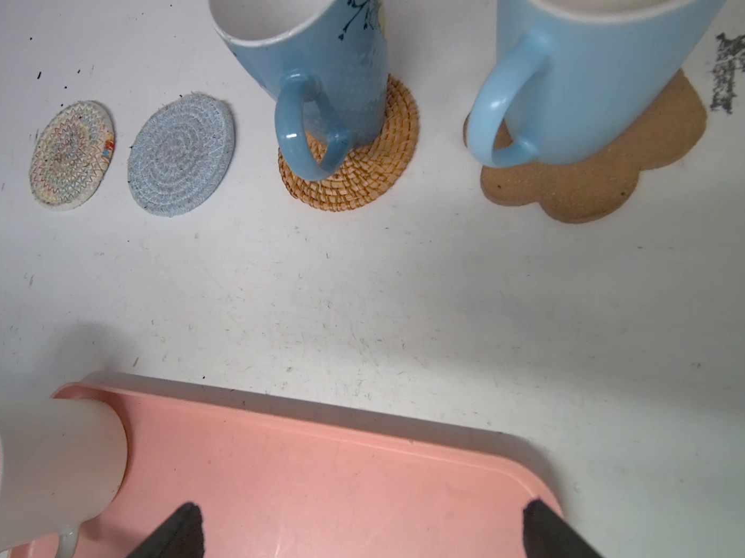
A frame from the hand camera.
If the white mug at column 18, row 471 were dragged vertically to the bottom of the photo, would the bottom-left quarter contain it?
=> yes
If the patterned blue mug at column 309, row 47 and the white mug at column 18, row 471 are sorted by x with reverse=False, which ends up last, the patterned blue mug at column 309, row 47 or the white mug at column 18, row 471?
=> the patterned blue mug
